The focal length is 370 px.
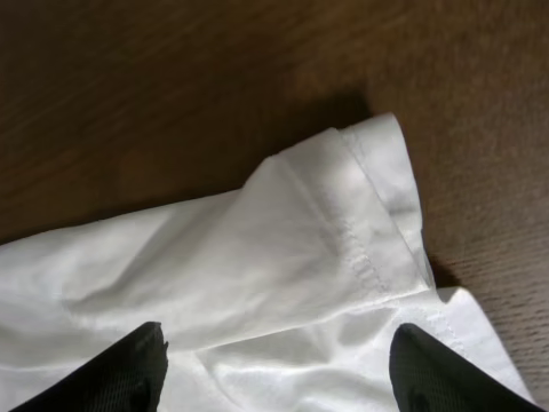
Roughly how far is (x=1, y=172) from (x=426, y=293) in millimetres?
209

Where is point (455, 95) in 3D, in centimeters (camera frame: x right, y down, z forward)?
(6.3, -3.9, 12.8)

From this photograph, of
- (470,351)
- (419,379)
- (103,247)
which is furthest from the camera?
(103,247)

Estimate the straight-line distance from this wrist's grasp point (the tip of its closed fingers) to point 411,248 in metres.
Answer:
0.057

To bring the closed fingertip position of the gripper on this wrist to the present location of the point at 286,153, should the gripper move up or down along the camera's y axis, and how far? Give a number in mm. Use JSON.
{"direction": "up", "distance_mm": 52}

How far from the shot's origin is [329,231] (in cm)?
12.6

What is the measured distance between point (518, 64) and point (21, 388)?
0.961 feet

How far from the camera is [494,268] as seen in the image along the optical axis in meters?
0.137

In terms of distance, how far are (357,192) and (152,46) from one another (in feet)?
0.343

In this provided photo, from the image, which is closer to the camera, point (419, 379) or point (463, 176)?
point (419, 379)

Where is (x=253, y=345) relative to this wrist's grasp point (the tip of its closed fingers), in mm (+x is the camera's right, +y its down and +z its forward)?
(-9, 22, 56)

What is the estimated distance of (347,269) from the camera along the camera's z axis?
126 mm

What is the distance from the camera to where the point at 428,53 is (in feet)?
0.419

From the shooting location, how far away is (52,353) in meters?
0.201

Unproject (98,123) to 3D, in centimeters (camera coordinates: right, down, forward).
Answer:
(-8.0, -3.8, 16.9)

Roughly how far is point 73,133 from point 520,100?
184mm

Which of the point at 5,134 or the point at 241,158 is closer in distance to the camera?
the point at 241,158

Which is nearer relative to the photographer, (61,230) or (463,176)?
(463,176)

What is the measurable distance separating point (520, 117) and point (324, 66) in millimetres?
70

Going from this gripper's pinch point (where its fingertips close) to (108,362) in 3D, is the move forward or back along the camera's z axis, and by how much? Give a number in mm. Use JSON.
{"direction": "back", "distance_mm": 25}

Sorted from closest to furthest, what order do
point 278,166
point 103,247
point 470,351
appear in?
point 278,166 < point 470,351 < point 103,247

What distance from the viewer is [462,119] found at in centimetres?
12.9

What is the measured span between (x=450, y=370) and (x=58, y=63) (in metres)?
0.190

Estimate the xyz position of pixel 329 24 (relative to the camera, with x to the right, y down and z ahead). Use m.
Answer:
(0.020, -0.066, 0.134)

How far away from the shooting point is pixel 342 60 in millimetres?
135

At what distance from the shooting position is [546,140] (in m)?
0.124

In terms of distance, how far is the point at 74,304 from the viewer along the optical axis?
0.190m
